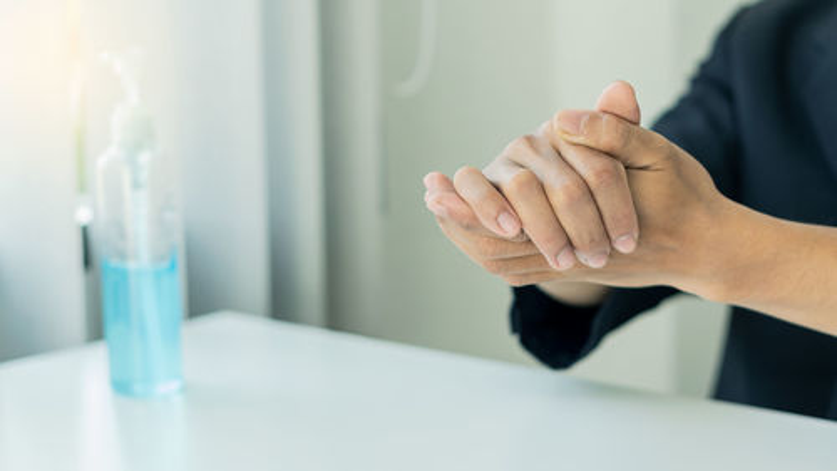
| camera-nearest of the spot at 680,235 and the spot at 790,121 | The spot at 680,235. |
| camera-to-pump dispenser distance | 0.83 m. |
| real distance the pump nozzle located at 131,104 to the pump dispenser located at 139,248 | 0.09 m. |
| the pump nozzle camera range | 0.83 m. |
| point-to-point distance the spot at 790,121–the spot at 10,399 | 0.57 m. |
